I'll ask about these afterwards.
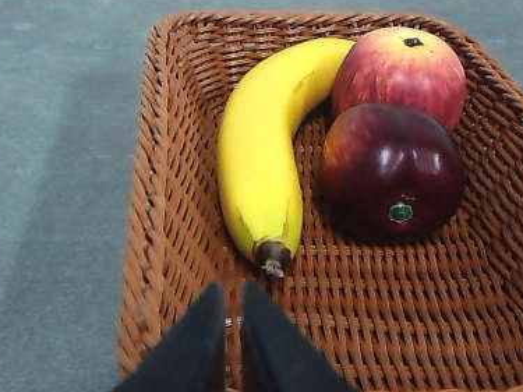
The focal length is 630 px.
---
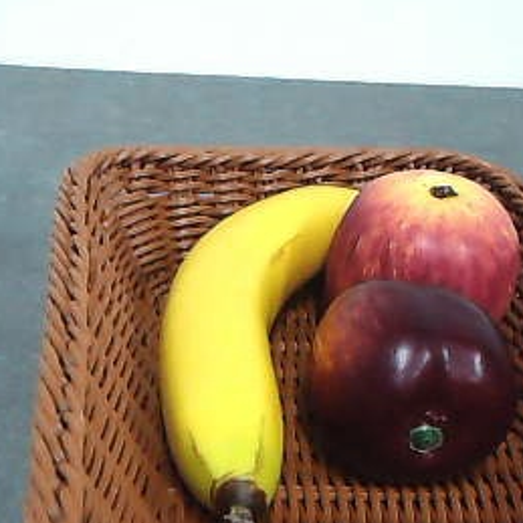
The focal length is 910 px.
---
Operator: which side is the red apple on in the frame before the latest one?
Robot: right
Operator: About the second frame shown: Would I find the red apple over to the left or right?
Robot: right
